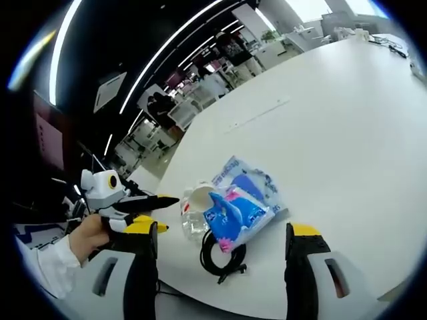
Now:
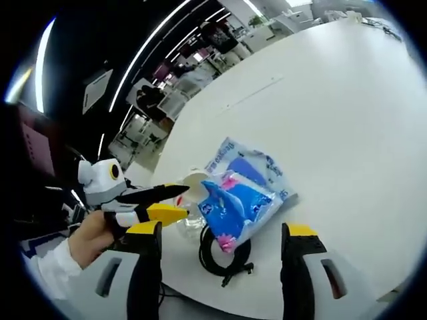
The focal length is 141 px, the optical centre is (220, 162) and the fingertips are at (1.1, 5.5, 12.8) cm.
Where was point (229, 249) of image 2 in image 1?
[227, 251]
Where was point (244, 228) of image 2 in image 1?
[240, 232]
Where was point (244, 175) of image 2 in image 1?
[245, 190]
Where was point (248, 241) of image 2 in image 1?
[243, 245]
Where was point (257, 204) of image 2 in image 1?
[254, 215]
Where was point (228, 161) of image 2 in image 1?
[232, 176]
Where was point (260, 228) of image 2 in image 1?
[255, 234]
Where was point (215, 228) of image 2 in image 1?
[217, 233]
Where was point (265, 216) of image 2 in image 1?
[258, 224]
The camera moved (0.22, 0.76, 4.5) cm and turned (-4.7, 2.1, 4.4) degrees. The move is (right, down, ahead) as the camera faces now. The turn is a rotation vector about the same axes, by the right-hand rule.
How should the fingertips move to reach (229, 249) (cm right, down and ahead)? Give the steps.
Same point in image 1: (227, 251)
Lens distortion: too large to triangulate
Depth ≈ 16.1 cm
Right of the camera ≈ 1.2 cm
Down from the camera ≈ 11.5 cm
Offset = (right, down, depth) - fingertips = (1.2, 11.5, 16.1) - (1.1, 5.5, 12.8) = (0.1, 6.0, 3.3) cm
Between the fingers? no
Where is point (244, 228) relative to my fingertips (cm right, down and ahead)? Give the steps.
Same point in image 1: (240, 232)
Lens distortion: too large to triangulate
Depth ≈ 15.8 cm
Right of the camera ≈ 3.0 cm
Down from the camera ≈ 8.0 cm
Offset = (right, down, depth) - fingertips = (3.0, 8.0, 15.8) - (1.1, 5.5, 12.8) = (1.9, 2.5, 3.0) cm
Between the fingers? no
